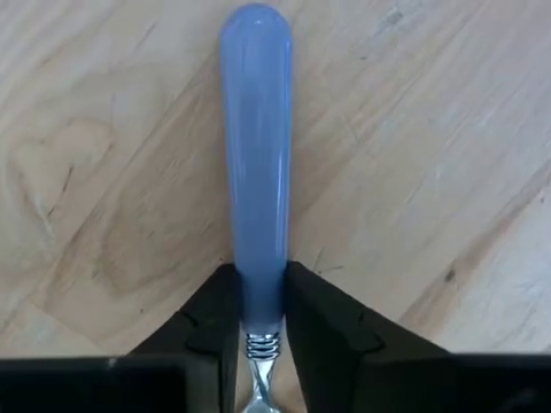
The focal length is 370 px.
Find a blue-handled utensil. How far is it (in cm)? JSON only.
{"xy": [255, 149], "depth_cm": 8.5}
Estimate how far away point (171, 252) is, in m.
0.10
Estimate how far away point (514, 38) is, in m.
0.09
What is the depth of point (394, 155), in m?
0.09
